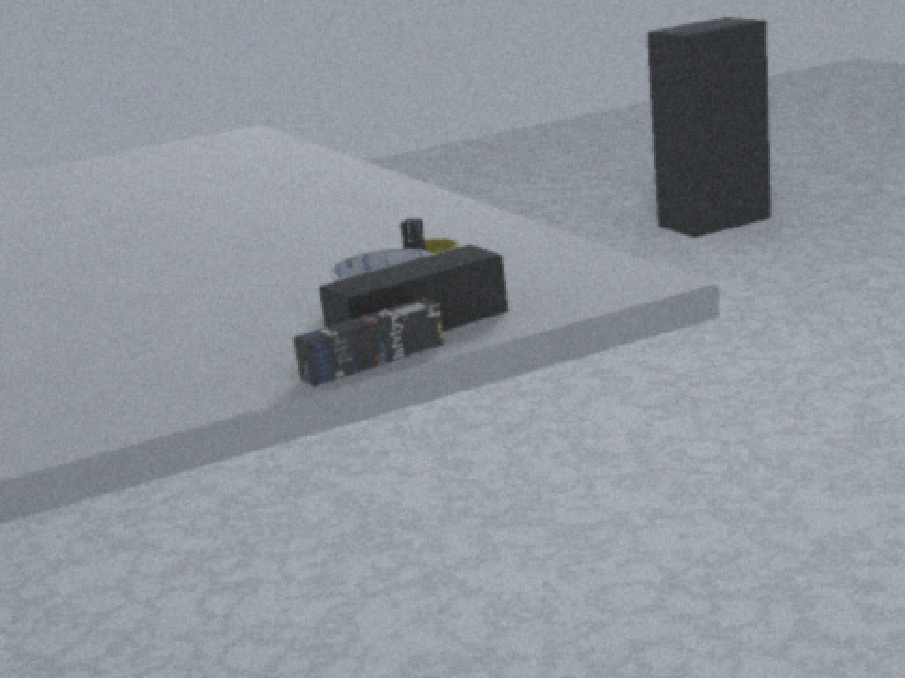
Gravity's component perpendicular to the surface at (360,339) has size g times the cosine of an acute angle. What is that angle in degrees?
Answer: 90 deg
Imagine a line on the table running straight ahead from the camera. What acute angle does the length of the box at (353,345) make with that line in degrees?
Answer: 60 deg
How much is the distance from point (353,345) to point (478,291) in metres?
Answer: 0.133 m
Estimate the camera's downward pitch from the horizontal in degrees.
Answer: 19 deg
